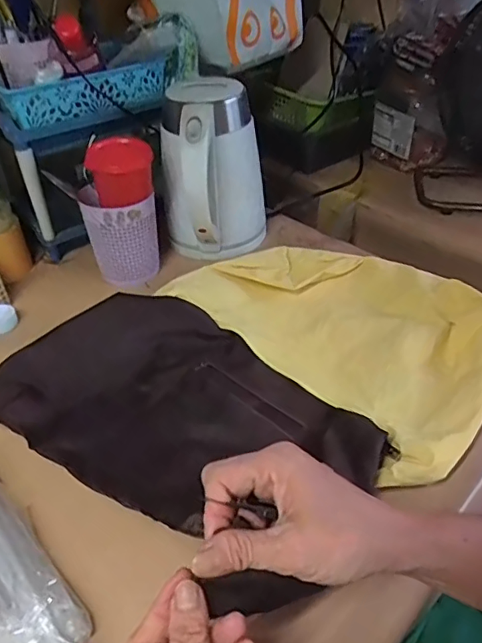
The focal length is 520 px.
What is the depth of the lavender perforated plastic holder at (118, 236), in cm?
68.2
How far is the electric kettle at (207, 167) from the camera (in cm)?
68.7
